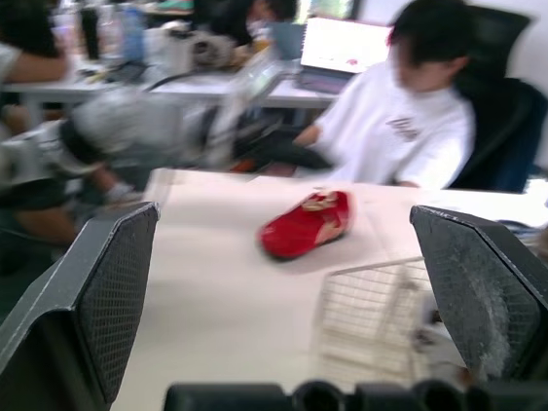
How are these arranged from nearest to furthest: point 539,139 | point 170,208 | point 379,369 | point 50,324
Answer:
point 50,324, point 379,369, point 170,208, point 539,139

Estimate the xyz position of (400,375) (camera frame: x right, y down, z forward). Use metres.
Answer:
(0.128, 0.172, 0.388)

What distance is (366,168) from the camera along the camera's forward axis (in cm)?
98.8

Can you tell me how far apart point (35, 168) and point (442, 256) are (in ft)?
1.53

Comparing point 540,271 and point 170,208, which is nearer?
point 540,271

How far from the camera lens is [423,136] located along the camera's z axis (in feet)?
3.09

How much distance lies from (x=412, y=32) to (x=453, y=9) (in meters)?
0.09

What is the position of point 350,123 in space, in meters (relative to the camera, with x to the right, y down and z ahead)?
(0.219, -0.237, 1.096)

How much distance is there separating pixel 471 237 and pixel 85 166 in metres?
0.44

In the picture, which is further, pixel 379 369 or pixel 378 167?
pixel 378 167

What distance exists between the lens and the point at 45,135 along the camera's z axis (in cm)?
41.6

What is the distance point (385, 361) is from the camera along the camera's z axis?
0.40m

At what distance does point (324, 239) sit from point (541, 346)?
489mm

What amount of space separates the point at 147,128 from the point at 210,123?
0.07 meters

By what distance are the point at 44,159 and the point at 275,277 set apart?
0.31m

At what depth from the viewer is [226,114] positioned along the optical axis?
0.42m

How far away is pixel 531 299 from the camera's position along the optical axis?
62 mm

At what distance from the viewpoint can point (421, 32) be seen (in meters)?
0.86

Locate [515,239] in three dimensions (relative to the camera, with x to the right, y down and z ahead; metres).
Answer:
(0.047, 0.007, 0.075)

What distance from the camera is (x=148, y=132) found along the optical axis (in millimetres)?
413

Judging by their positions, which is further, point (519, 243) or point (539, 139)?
point (539, 139)

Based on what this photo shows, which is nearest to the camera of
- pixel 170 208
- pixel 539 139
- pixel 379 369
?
pixel 379 369

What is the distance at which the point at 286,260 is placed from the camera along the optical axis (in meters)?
0.52
